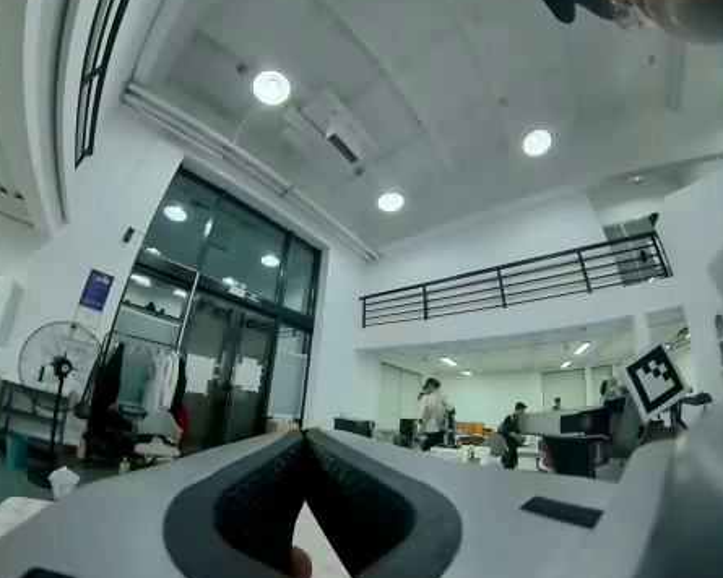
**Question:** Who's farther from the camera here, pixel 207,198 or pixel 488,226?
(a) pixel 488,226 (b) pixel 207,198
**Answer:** a

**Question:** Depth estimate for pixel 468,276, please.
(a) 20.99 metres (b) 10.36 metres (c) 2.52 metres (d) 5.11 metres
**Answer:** d

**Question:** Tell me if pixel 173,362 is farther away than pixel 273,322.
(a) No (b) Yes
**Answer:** a

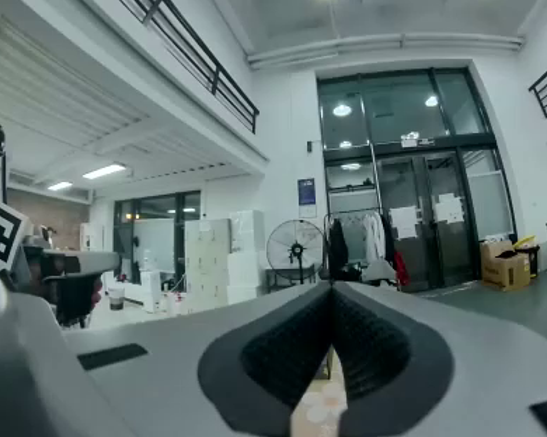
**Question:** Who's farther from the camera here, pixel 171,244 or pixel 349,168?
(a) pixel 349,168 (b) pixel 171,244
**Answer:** b

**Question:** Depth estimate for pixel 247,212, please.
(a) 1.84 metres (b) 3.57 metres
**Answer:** b

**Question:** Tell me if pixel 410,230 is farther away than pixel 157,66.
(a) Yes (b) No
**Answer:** a

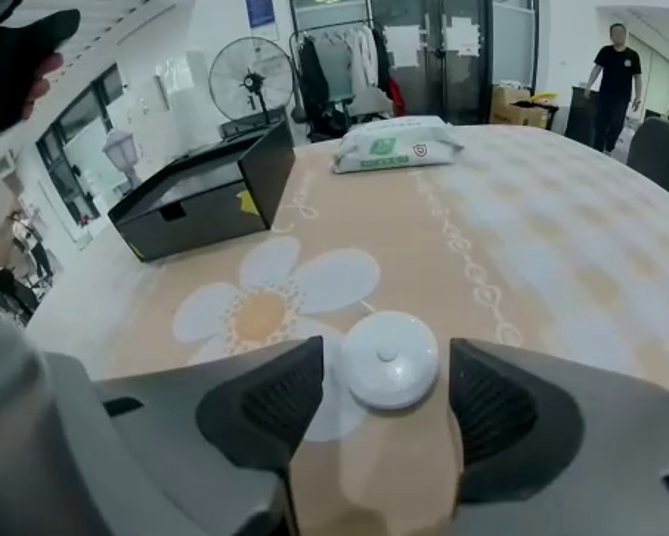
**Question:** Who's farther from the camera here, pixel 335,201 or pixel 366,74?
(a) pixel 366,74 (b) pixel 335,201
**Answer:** a

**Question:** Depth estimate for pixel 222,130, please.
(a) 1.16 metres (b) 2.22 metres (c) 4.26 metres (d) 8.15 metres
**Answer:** b

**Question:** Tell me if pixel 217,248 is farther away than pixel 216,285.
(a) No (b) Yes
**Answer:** b

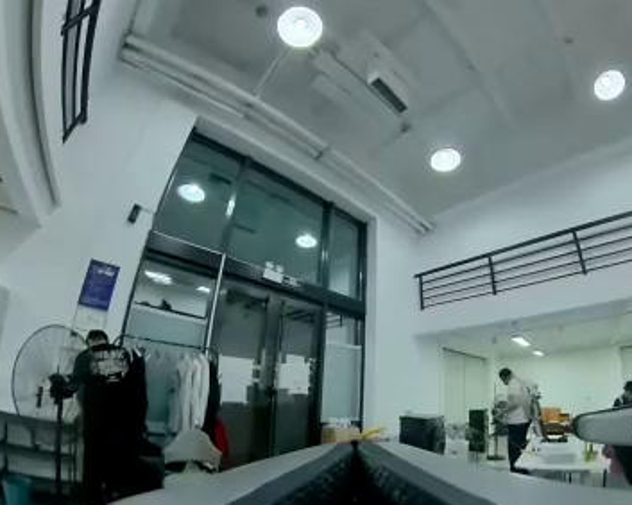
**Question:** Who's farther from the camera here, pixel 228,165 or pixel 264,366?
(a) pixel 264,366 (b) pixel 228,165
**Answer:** b

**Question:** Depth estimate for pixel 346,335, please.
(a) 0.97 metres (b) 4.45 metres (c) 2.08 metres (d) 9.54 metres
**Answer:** b

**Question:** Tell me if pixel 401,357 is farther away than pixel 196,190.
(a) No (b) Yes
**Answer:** b

